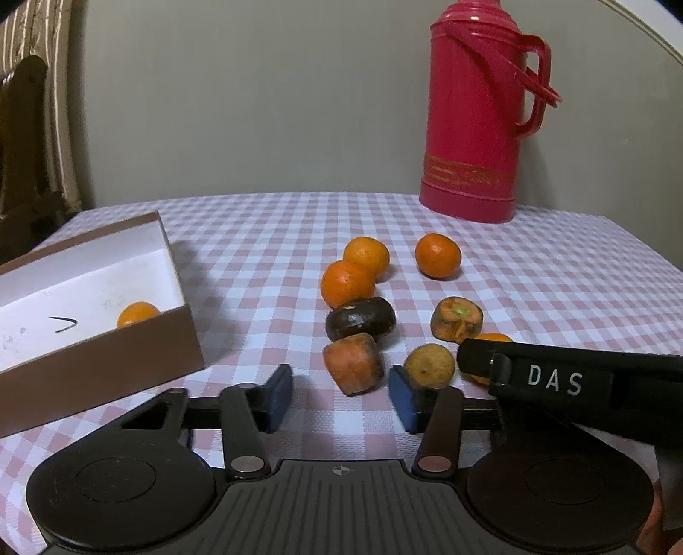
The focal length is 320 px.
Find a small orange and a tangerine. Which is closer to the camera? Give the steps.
Small orange: at (345, 282), depth: about 21.6 cm
Tangerine: at (366, 251), depth: about 25.2 cm
Depths: 21.6 < 25.2
Closer: small orange
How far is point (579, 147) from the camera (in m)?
0.46
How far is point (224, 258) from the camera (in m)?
0.30
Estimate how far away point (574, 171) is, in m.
0.49
